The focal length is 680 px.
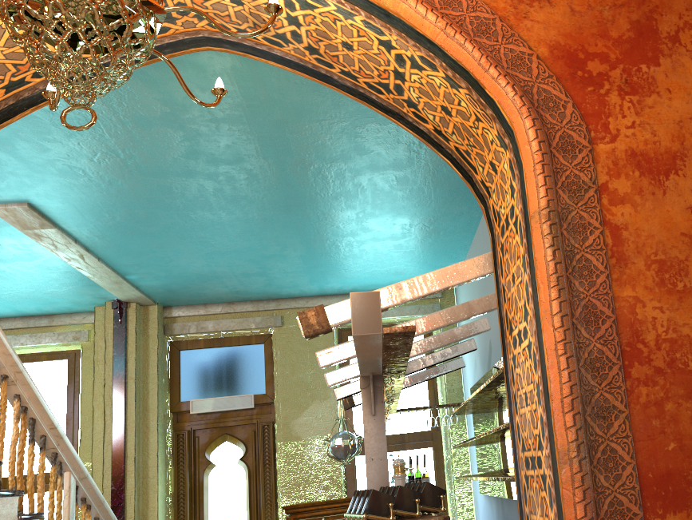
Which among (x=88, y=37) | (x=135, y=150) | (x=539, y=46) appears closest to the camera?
(x=88, y=37)

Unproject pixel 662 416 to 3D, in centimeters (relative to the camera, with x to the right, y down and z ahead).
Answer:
(147, 73, 292)

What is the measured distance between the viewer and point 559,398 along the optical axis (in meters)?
2.93

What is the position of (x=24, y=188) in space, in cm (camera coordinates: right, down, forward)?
(-283, -61, 705)

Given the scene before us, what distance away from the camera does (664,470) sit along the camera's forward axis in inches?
112

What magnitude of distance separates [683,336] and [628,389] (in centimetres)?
39

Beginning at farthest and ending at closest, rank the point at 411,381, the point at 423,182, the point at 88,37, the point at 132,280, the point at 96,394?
the point at 96,394, the point at 132,280, the point at 411,381, the point at 423,182, the point at 88,37

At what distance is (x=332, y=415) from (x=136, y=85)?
21.3 feet

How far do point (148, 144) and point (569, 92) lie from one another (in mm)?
3935

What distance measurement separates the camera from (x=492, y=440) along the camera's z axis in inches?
304

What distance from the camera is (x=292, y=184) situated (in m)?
7.12

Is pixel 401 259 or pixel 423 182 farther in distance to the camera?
pixel 401 259

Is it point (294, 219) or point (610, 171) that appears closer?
point (610, 171)

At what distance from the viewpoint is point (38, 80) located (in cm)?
462

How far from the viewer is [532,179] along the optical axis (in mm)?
3268

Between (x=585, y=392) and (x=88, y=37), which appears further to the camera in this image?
(x=585, y=392)

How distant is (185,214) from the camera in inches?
305

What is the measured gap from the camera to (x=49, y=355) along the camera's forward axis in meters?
11.3

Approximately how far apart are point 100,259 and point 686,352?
7.48 m

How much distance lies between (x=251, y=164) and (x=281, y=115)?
933 millimetres

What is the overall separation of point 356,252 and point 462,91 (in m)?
5.49

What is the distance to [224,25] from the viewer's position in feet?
15.2

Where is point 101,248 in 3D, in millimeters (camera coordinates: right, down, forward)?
(-2708, -94, 8656)
